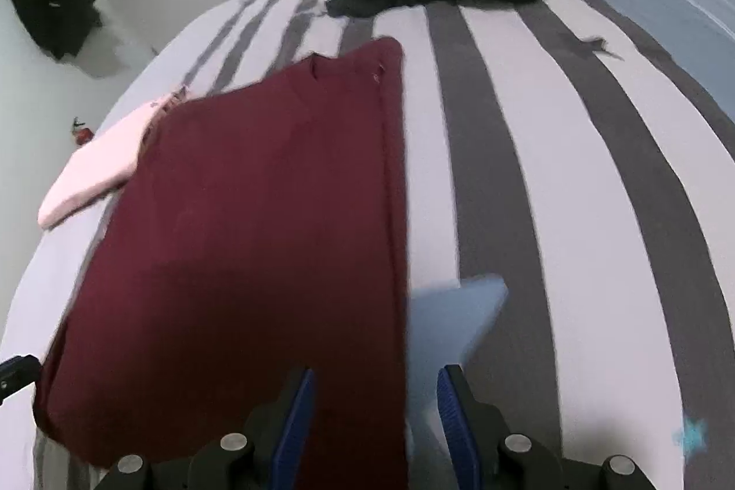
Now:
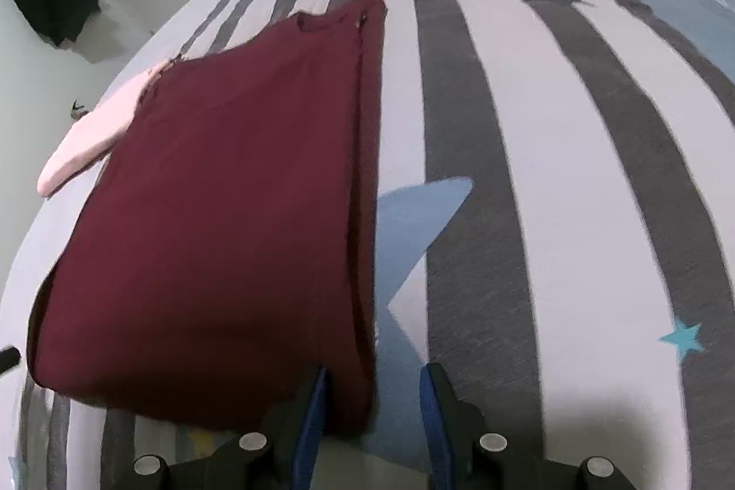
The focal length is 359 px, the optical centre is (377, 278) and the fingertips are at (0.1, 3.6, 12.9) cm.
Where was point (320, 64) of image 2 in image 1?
[336, 120]
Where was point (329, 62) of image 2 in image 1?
[346, 118]
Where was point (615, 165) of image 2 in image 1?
[643, 262]
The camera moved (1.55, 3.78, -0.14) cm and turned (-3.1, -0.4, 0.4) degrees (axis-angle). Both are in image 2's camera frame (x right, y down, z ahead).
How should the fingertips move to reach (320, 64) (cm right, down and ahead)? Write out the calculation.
Match in image 1: (336, 120)
Lens distortion: too large to triangulate
Depth by eye ≈ 22.8 cm
Right of the camera ≈ -4.2 cm
Down from the camera ≈ -15.7 cm
From the fingertips = (right, down, depth) − fingertips = (-4.2, -15.7, 22.8) − (0.1, 3.6, 12.9) = (-4.3, -19.3, 9.9) cm
If I closed now, would that point be between the fingertips? no
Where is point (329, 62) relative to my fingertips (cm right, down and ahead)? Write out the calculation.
Match in image 1: (346, 118)
Lens distortion: too large to triangulate
Depth by eye ≈ 22.5 cm
Right of the camera ≈ -3.5 cm
Down from the camera ≈ -15.6 cm
From the fingertips = (right, down, depth) − fingertips = (-3.5, -15.6, 22.5) − (0.1, 3.6, 12.9) = (-3.6, -19.2, 9.6) cm
If I closed now, would that point be between the fingertips? no
